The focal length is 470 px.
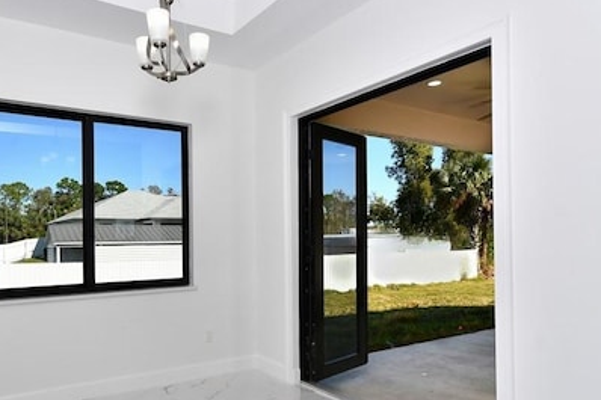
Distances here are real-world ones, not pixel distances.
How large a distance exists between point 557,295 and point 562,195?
433mm

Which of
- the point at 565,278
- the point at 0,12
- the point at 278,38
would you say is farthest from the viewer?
the point at 278,38

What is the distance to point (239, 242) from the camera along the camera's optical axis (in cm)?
410

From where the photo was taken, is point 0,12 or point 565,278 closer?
point 565,278

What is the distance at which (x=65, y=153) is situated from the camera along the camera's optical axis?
11.0ft

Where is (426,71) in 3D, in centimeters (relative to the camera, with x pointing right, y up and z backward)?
(70, 72, -291)

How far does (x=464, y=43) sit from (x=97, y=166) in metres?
2.59

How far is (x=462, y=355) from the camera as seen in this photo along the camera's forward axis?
188 inches

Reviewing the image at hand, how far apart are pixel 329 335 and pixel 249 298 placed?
0.77 m

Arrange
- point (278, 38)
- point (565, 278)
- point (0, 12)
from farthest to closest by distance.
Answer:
point (278, 38)
point (0, 12)
point (565, 278)

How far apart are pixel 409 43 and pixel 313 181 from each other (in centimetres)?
130

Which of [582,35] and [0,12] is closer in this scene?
[582,35]

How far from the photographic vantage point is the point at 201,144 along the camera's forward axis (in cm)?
393

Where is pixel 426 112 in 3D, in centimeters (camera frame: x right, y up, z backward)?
(126, 88, -524)

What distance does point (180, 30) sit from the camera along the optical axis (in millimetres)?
3441

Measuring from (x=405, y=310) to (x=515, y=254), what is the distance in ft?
10.6

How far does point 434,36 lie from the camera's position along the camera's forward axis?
2.80 meters

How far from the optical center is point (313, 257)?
3.80 meters

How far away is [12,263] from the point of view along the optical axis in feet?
10.0

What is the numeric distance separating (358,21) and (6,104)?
8.08 feet

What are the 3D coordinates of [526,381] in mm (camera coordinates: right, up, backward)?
(1030, -849, -2304)

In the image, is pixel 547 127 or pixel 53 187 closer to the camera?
pixel 547 127

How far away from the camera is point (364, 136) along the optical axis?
428 centimetres
